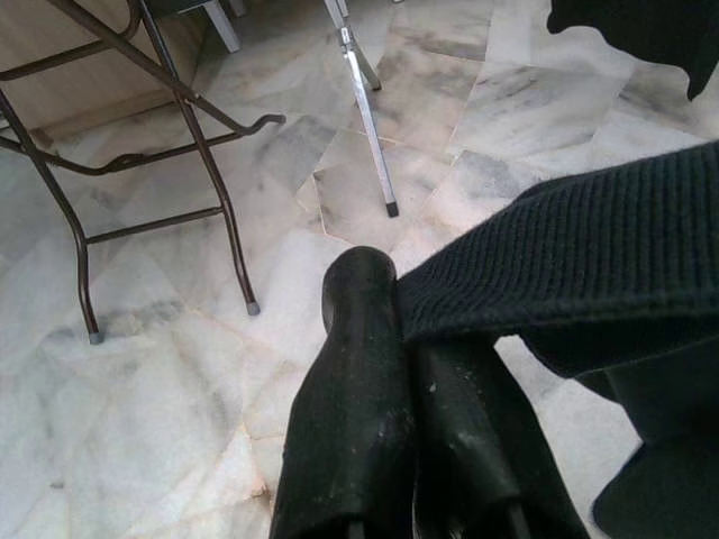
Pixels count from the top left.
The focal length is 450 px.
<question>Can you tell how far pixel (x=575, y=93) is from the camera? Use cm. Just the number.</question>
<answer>99.5</answer>
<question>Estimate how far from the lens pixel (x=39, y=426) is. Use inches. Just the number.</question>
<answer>36.3</answer>
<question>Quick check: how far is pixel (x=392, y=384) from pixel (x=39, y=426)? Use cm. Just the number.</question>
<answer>112.4</answer>
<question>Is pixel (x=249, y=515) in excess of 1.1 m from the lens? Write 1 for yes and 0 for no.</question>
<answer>0</answer>
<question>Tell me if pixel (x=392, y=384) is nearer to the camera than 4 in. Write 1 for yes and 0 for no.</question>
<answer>1</answer>
